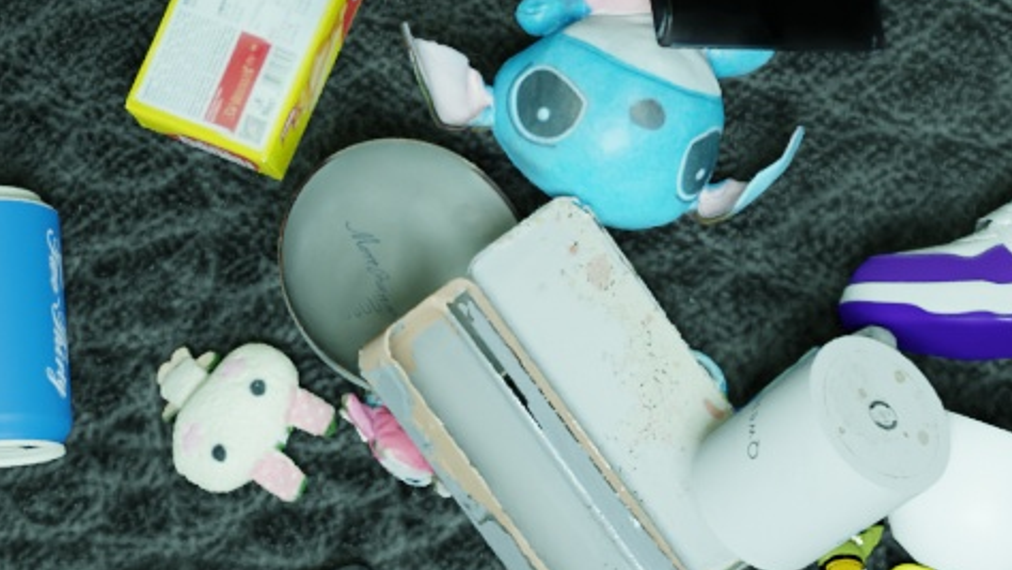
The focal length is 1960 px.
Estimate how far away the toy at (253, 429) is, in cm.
108.4
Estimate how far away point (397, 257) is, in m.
1.028
